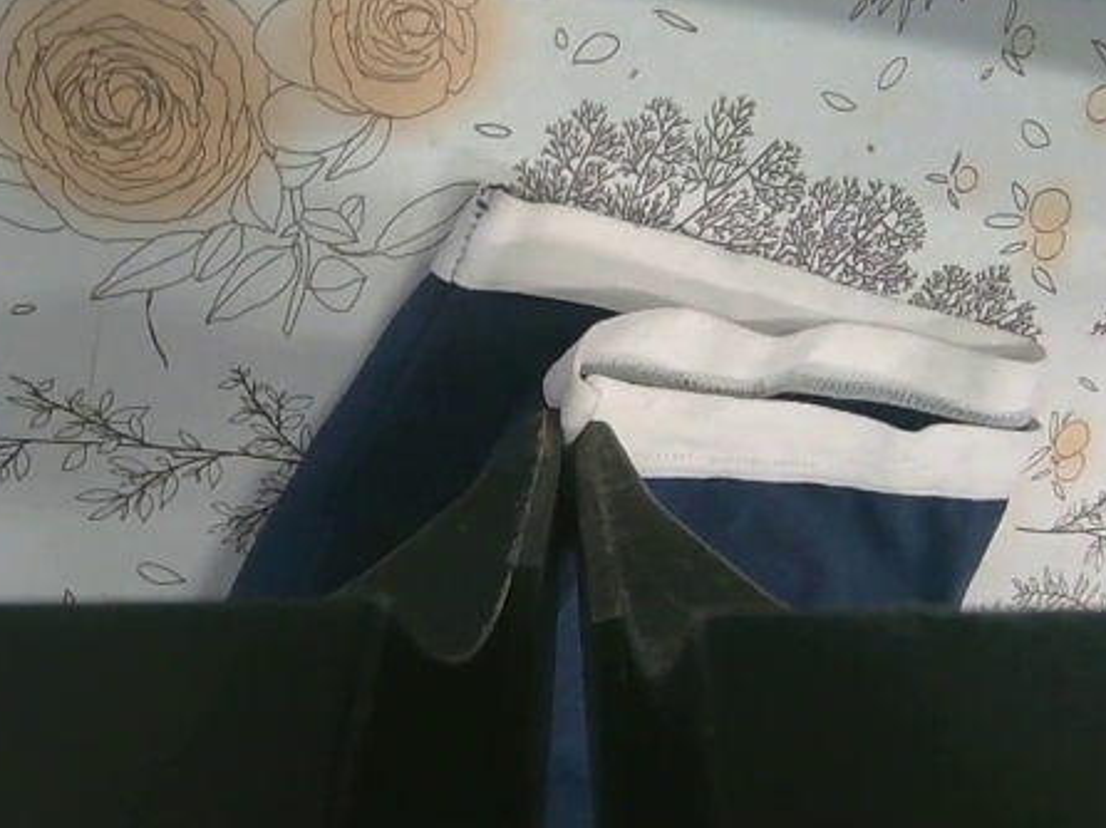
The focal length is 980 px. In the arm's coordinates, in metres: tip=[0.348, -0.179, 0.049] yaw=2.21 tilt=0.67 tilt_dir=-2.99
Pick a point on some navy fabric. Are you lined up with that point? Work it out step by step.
Navy fabric: pixel (460, 363)
Spot straight below the gripper: (516, 384)
Gap right in the image ~ -0.009 m
Gap up in the image ~ 0.006 m
Image right, in the arm's axes = (cos(yaw), sin(yaw)) = (cos(2.21), sin(2.21)) = (-0.597, 0.803)
Image up, in the arm's axes = (-sin(yaw), cos(yaw)) = (-0.803, -0.597)
Move = gap right * image right + gap up * image up = -0.009 * (-0.597, 0.803) + 0.006 * (-0.803, -0.597) = (0.001, -0.011) m
Target = tip + move = (0.348, -0.179) + (0.001, -0.011) = (0.349, -0.190) m
Distance to move = sqrt(0.001**2 + (-0.011)**2) = 0.011 m
Lined up (within 0.02 m)? 0.011 < 0.02, so yes
